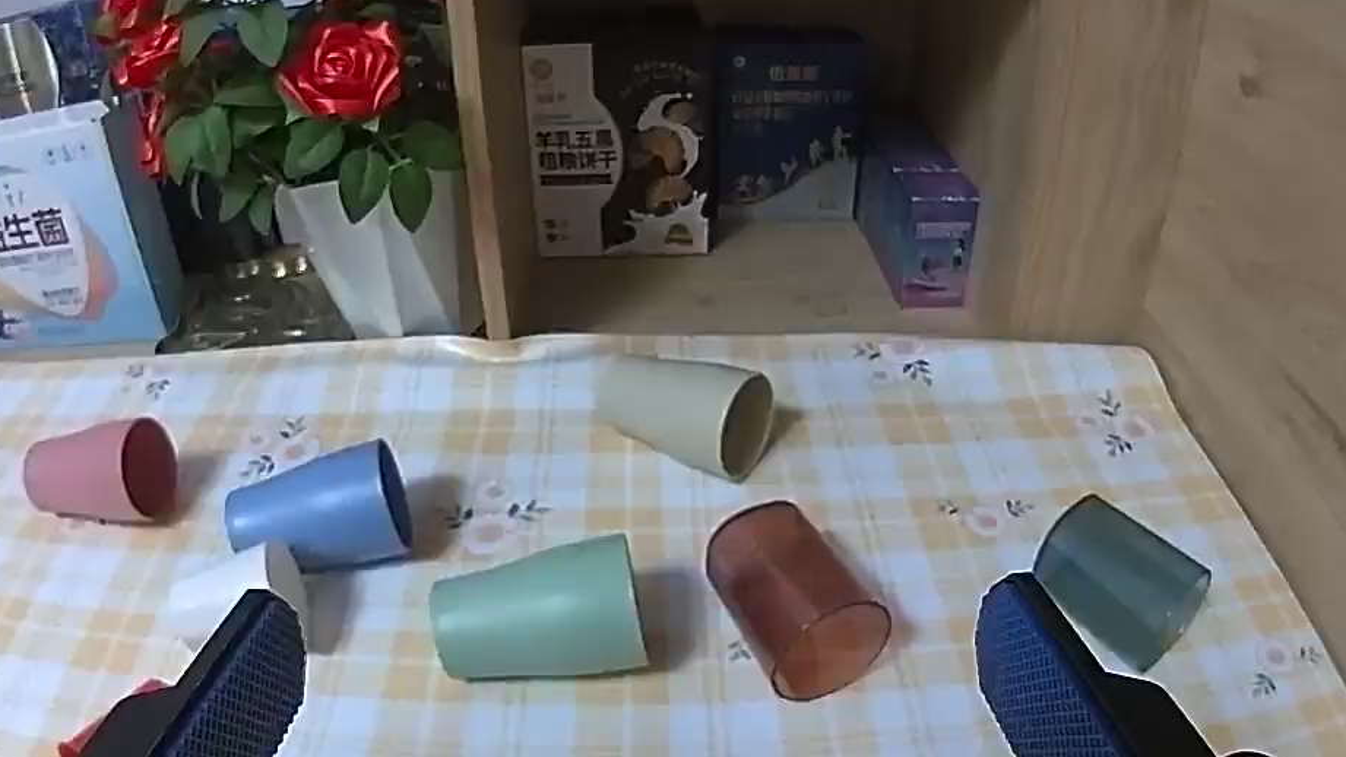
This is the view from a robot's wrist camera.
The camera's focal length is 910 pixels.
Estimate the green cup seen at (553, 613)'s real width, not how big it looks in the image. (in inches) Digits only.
2.4
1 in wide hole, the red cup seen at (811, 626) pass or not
no
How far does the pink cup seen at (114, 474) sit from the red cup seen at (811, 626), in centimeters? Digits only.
43.5
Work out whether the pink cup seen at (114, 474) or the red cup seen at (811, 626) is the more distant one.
pink cup
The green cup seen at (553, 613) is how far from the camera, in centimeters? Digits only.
42.8
